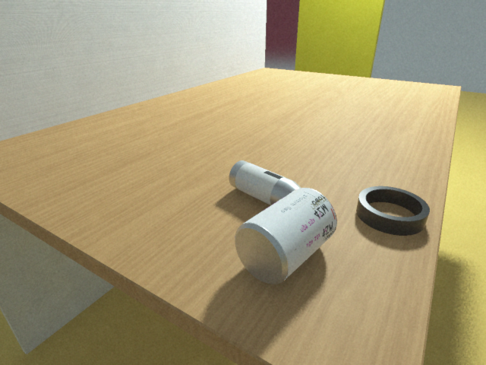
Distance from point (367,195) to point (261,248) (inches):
9.2 inches
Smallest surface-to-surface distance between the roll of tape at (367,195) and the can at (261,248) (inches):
3.1 inches
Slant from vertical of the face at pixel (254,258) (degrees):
0°
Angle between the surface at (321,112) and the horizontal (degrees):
0°
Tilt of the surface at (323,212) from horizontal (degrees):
46°
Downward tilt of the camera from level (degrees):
29°
